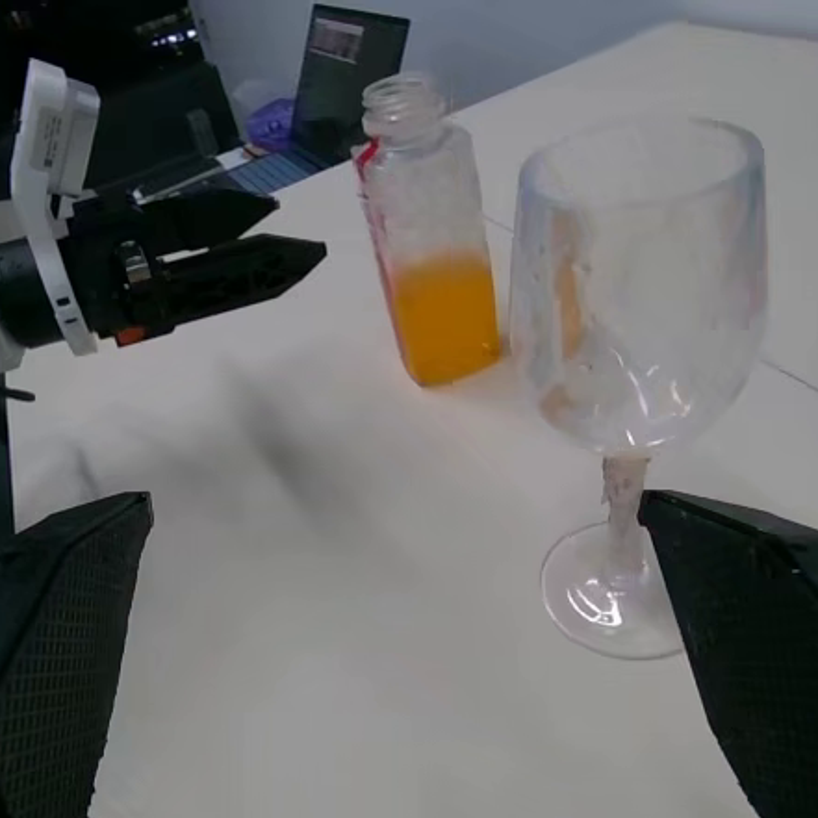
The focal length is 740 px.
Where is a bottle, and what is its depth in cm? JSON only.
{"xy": [416, 162], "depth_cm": 34.1}
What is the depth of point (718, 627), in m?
0.08
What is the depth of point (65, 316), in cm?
30.7
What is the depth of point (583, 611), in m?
0.29
